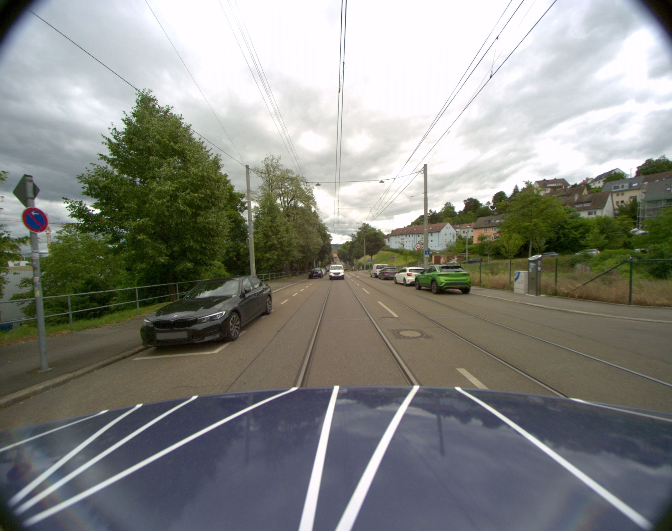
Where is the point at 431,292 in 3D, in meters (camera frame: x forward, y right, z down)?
(14.21, 5.64, 1.47)

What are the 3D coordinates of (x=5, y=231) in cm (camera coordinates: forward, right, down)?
(330, -463, -50)

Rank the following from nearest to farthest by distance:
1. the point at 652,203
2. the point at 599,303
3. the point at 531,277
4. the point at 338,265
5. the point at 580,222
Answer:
1. the point at 599,303
2. the point at 531,277
3. the point at 338,265
4. the point at 580,222
5. the point at 652,203

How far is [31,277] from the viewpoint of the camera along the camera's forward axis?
45698 millimetres

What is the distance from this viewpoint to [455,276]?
1155 cm

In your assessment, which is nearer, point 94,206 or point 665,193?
point 94,206

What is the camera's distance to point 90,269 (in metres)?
38.8

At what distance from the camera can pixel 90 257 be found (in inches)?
1600

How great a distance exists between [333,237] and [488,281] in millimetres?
52183

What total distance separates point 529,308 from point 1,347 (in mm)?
14411

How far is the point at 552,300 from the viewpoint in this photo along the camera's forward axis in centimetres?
973

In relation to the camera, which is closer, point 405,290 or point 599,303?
point 599,303

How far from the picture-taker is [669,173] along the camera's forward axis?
258 ft

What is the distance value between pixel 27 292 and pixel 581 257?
9463 cm

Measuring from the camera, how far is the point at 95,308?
18.4 meters

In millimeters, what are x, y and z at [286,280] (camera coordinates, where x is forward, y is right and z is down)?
(28891, -6251, 1527)

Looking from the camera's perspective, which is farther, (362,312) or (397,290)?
(397,290)

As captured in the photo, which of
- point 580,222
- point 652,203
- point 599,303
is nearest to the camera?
point 599,303

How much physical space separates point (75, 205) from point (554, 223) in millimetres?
61484

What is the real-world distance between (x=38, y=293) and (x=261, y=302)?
190 ft

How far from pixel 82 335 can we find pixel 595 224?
75.1 meters

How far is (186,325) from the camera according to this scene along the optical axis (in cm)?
476

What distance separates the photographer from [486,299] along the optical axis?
35.6 feet
